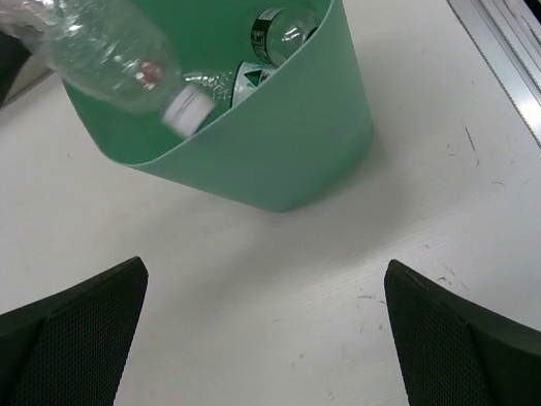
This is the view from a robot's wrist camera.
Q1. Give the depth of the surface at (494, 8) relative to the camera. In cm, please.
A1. Looks like 46.6 cm.

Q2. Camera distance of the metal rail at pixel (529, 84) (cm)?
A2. Estimated at 43.2 cm.

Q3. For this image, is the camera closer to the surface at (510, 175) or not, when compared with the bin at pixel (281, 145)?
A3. No

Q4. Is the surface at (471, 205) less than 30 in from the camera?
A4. Yes

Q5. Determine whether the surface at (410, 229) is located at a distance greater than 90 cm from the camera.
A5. No

